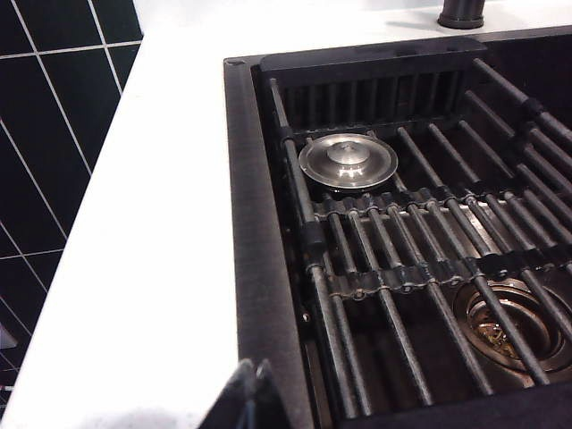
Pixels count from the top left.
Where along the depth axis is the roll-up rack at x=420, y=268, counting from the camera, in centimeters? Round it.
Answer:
27 cm
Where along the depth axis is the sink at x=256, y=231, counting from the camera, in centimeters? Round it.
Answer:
21 cm
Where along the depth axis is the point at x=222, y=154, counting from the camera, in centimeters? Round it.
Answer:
27 cm
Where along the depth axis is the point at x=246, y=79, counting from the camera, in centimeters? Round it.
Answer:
35 cm
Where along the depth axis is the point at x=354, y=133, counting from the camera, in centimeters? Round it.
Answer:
41 cm
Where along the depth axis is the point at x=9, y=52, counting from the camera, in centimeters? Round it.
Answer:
47 cm
